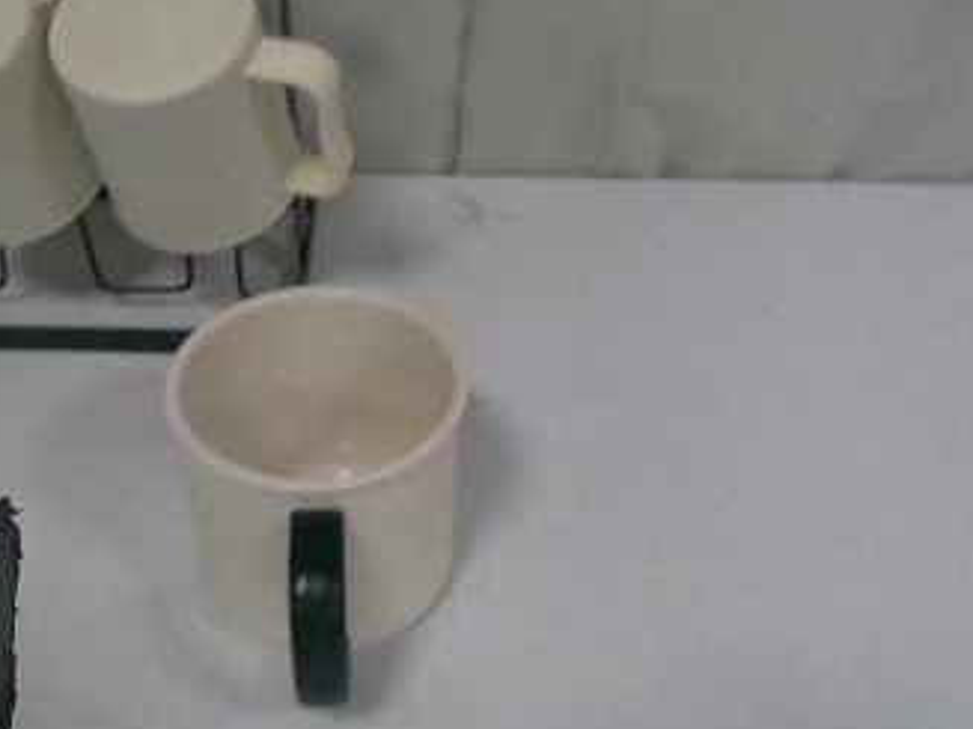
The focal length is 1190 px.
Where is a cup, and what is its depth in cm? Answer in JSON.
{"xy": [313, 403], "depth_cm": 43.8}
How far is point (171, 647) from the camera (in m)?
0.39
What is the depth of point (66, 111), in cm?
44.9
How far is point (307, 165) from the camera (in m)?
0.47
